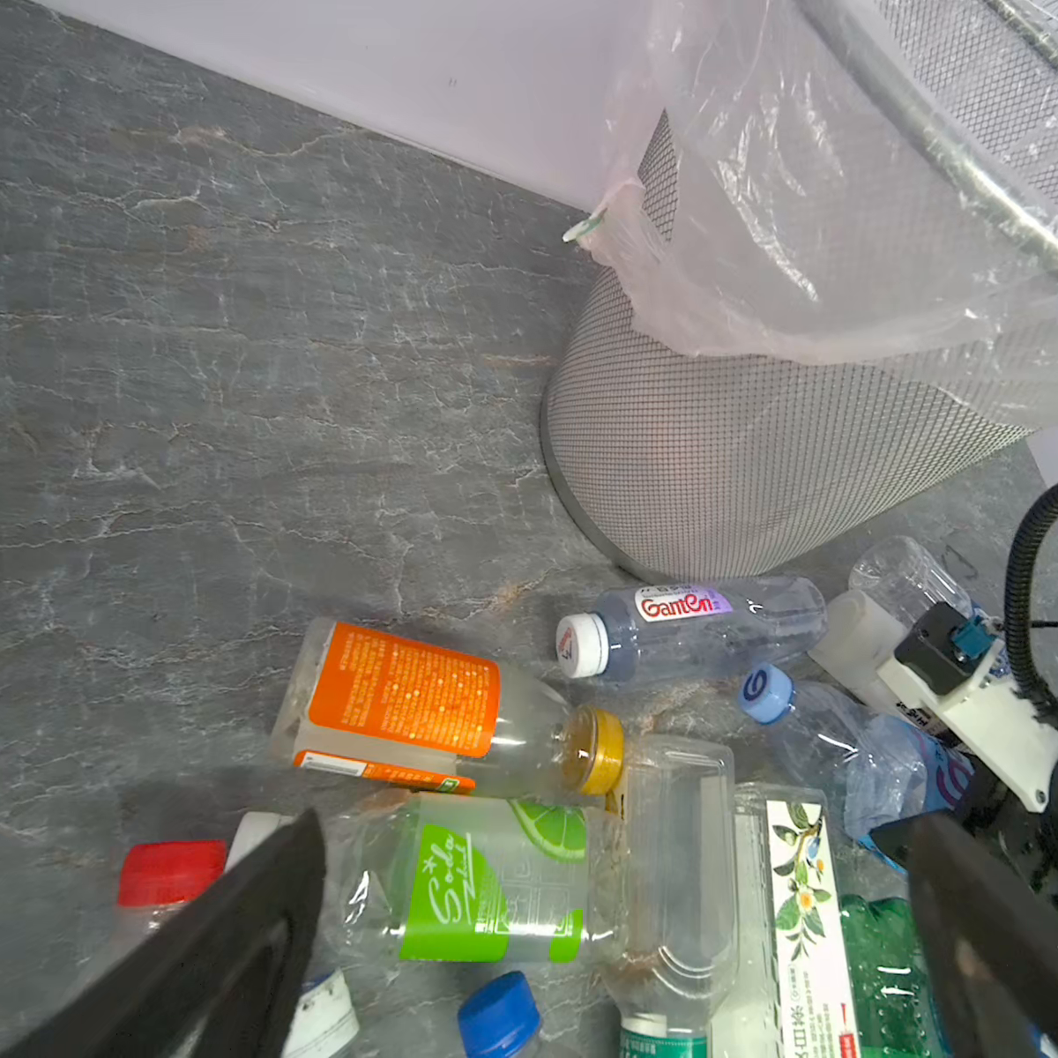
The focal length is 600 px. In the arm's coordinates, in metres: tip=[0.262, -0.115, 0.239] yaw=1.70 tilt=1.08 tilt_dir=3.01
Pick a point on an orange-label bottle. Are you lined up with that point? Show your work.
Orange-label bottle: pixel (403, 702)
Spot straight below the gripper: (397, 896)
Error right in the image: about -0.010 m
Error up in the image: about 0.066 m
Image right, in the arm's axes = (cos(yaw), sin(yaw)) = (cos(1.70), sin(1.70)) = (-0.129, 0.992)
Image up, in the arm's axes = (-sin(yaw), cos(yaw)) = (-0.992, -0.129)
Move = error right * image right + error up * image up = -0.010 * (-0.129, 0.992) + 0.066 * (-0.992, -0.129) = (-0.064, -0.018) m
Target = tip + move = (0.262, -0.115) + (-0.064, -0.018) = (0.198, -0.133) m
Length of the move = sqrt((-0.064)^2 + (-0.018)^2) = 0.066 m
Lined up (within 0.02 m)? 0.066 >= 0.02, so no
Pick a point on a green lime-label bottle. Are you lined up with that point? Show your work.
Green lime-label bottle: pixel (467, 893)
Spot straight below the gripper: (397, 896)
Error right in the image: about 0.026 m
Error up in the image: about 0.002 m
Image right, in the arm's axes = (cos(yaw), sin(yaw)) = (cos(1.70), sin(1.70)) = (-0.129, 0.992)
Image up, in the arm's axes = (-sin(yaw), cos(yaw)) = (-0.992, -0.129)
Move = error right * image right + error up * image up = 0.026 * (-0.129, 0.992) + 0.002 * (-0.992, -0.129) = (-0.005, 0.026) m
Target = tip + move = (0.262, -0.115) + (-0.005, 0.026) = (0.257, -0.089) m
Length of the move = sqrt((-0.005)^2 + 0.026^2) = 0.026 m
Lined up (within 0.02 m)? 0.026 >= 0.02, so no
